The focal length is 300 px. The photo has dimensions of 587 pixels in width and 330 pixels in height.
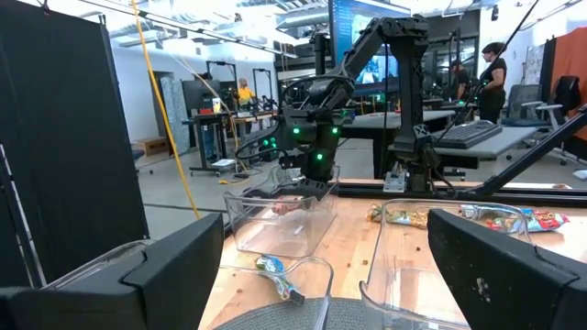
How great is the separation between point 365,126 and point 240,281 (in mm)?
866

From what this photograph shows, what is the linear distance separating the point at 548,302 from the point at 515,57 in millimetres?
5588

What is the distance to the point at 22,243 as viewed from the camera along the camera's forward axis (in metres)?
1.627

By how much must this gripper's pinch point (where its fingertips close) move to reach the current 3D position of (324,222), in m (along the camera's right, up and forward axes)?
(0.045, -0.086, 0.472)

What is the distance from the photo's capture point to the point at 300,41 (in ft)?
16.434

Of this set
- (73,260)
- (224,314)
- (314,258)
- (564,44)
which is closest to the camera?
(224,314)

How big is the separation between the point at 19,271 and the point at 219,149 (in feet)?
8.842

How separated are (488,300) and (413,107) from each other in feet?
2.163

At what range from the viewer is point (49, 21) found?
5.763 ft

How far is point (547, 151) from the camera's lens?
2.060 feet

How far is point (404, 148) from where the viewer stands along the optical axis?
69.7cm

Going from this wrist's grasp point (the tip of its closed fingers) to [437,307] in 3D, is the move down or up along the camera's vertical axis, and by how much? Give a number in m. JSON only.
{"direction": "down", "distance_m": 0.151}

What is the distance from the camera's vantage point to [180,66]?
526.9 centimetres

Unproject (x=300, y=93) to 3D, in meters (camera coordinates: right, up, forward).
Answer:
(0.009, 0.155, 0.612)

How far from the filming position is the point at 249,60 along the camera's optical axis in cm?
509.3

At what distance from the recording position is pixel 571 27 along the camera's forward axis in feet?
12.492

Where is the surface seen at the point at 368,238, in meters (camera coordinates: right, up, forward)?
(0.133, -0.129, 0.546)

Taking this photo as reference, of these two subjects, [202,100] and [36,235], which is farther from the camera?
[202,100]

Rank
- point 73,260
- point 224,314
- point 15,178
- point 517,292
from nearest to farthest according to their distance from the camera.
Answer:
point 517,292 → point 224,314 → point 15,178 → point 73,260

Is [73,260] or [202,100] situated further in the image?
[202,100]

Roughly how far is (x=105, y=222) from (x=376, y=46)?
2172 mm

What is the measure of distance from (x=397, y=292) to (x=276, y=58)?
5.208m

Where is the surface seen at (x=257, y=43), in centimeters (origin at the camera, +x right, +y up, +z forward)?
(-64.5, 208.3, 493.9)

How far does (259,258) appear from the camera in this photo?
1.617 feet

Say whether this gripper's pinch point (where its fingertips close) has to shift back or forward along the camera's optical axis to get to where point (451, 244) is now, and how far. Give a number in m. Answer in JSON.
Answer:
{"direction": "back", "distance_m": 0.018}

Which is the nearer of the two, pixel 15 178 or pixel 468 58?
pixel 15 178

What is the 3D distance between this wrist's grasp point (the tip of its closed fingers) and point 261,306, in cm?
32.4
